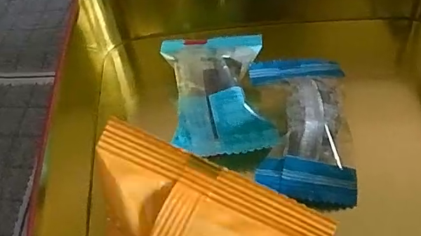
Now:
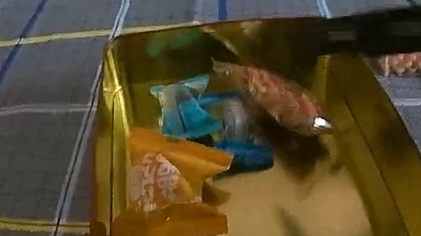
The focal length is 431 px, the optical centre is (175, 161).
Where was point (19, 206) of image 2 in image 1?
out of view
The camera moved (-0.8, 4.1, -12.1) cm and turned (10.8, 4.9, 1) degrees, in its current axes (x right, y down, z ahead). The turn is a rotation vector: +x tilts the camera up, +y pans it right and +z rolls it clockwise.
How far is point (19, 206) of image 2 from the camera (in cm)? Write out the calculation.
In image 1: out of view, so can't triangulate
Depth by eye ≈ 27.8 cm
